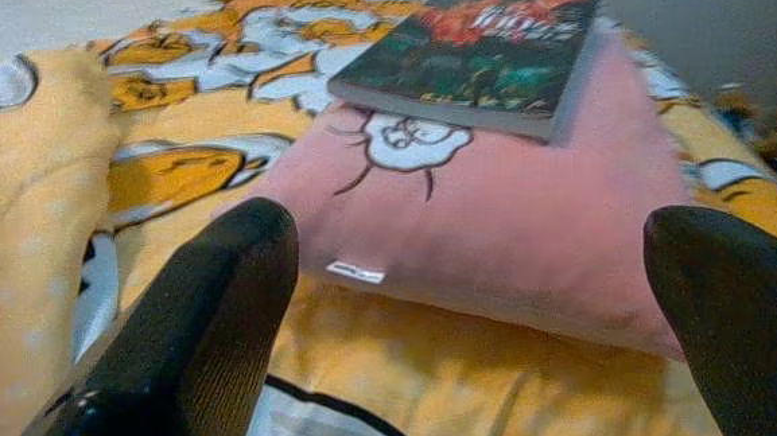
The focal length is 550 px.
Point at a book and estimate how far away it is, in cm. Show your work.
Pixel: (478, 50)
Edges: (382, 37), (588, 72)
Span in pixels = √((588 - 382)² + (72 - 37)²) = 209 px
Actual span ≈ 15.0 cm
Depth = focal length × actual span / span in pixels = 550 × 15.0 / 209 = 39.5 cm
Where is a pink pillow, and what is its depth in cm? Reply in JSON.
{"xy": [512, 213], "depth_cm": 28.0}
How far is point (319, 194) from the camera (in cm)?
29.5
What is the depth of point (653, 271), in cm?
10.3
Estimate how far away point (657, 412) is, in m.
0.292
